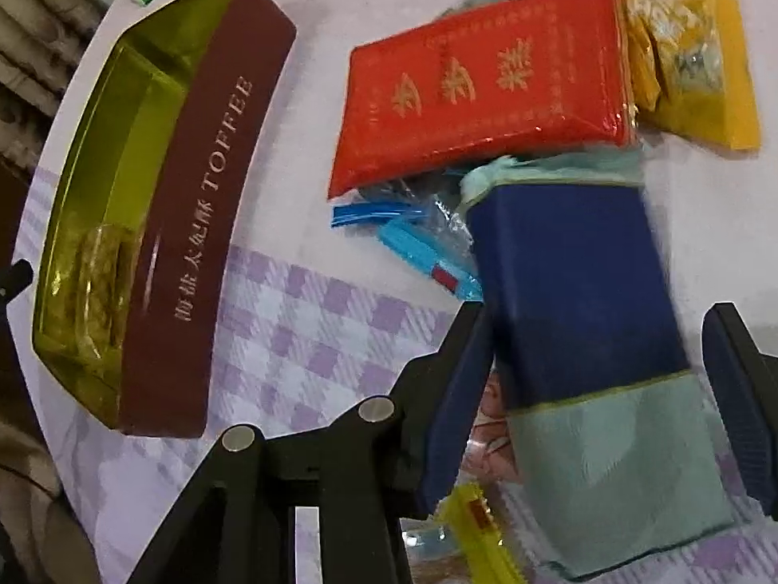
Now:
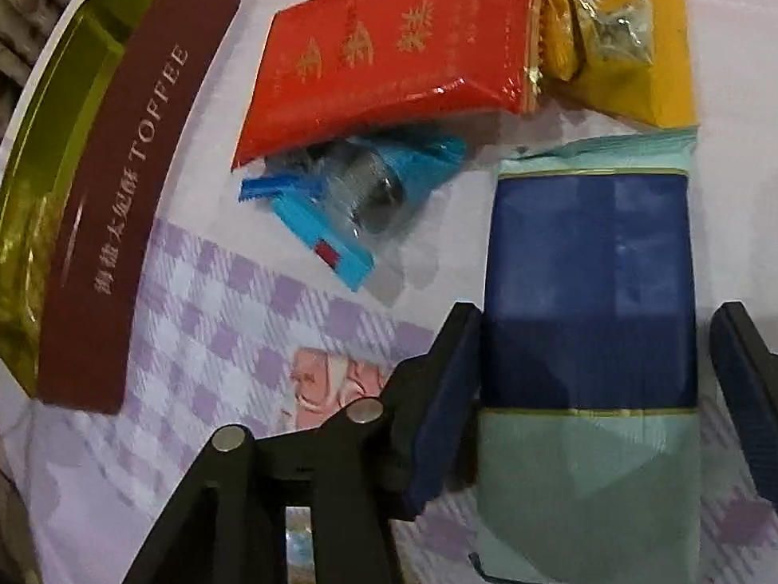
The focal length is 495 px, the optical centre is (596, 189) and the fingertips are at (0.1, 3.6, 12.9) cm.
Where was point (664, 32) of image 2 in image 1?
[731, 64]
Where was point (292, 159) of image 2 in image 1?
[391, 188]
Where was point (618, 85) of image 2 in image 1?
[694, 112]
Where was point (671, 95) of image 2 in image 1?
[741, 120]
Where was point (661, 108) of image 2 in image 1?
[733, 132]
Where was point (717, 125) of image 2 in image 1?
[775, 143]
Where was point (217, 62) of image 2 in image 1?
[280, 93]
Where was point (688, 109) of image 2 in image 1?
[755, 132]
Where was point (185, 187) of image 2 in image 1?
[265, 215]
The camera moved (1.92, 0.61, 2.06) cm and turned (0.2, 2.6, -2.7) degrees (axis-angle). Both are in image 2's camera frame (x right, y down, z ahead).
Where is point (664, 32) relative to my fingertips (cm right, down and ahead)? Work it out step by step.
Same point in image 1: (731, 64)
Lens distortion: too large to triangulate
Depth ≈ 14.0 cm
Right of the camera ≈ 2.0 cm
Down from the camera ≈ -4.6 cm
From the fingertips = (right, down, depth) - fingertips = (2.0, -4.6, 14.0) - (0.1, 3.6, 12.9) = (1.9, -8.2, 1.1) cm
Between the fingers? no
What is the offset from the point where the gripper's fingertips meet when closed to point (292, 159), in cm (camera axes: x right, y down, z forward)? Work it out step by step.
Same point in image 1: (391, 188)
Lens distortion: too large to triangulate
Depth ≈ 13.4 cm
Right of the camera ≈ -9.6 cm
Down from the camera ≈ -0.9 cm
From the fingertips = (right, down, depth) - fingertips = (-9.6, -0.9, 13.4) - (0.1, 3.6, 12.9) = (-9.7, -4.5, 0.5) cm
Between the fingers? no
